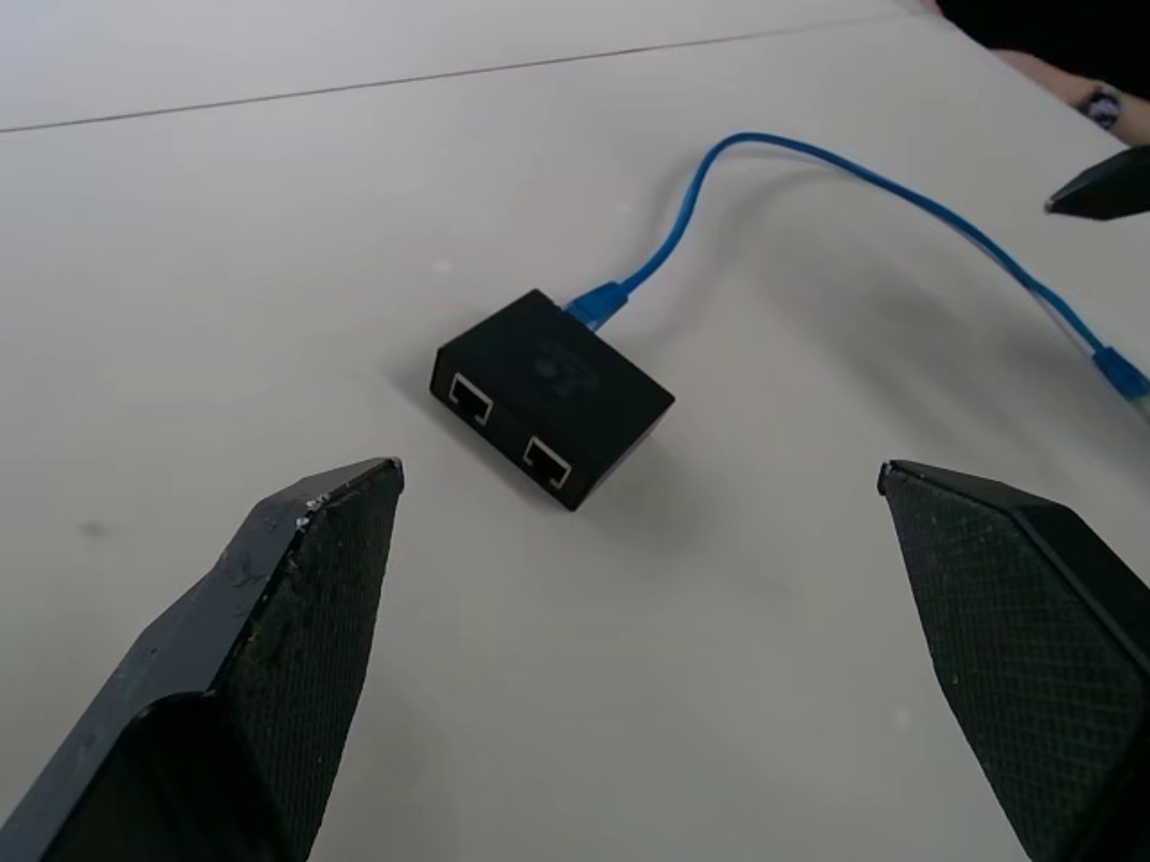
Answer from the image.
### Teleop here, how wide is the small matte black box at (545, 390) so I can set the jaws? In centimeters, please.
5.0cm

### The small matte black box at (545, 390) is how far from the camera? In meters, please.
0.175m

